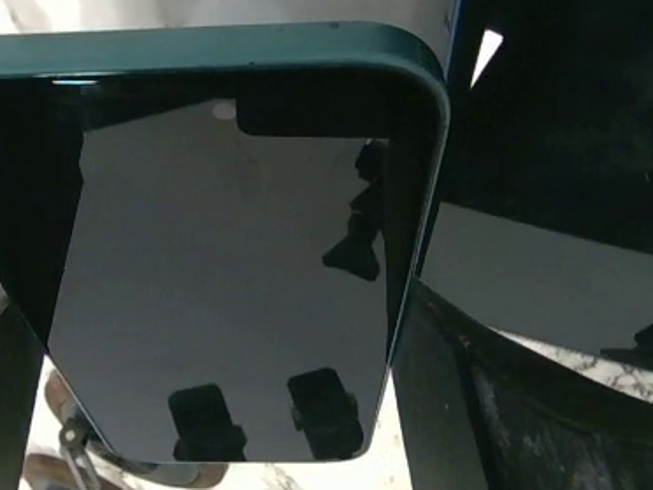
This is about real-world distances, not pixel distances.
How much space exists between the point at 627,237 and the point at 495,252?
0.089 ft

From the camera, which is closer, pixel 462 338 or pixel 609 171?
pixel 462 338

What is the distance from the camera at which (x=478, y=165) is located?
0.470ft

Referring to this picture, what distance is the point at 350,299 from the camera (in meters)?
0.123

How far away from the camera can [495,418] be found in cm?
8.4

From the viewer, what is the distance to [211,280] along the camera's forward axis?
4.63 inches

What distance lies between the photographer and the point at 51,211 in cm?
9.9

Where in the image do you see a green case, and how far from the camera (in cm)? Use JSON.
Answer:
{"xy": [208, 246], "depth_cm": 10.9}

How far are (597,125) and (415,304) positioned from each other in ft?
0.152

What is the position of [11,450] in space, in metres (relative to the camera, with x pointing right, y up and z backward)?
(-0.056, -0.037, -0.120)

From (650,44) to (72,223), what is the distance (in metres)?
0.096

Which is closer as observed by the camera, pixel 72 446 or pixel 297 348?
pixel 297 348

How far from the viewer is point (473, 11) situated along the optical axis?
0.387ft

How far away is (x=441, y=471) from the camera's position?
110 millimetres

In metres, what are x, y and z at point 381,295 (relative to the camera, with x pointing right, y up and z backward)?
(0.009, -0.009, -0.123)

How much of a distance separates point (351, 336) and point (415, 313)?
1.7 cm

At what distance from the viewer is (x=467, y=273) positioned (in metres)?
0.169

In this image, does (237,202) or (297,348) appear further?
(297,348)
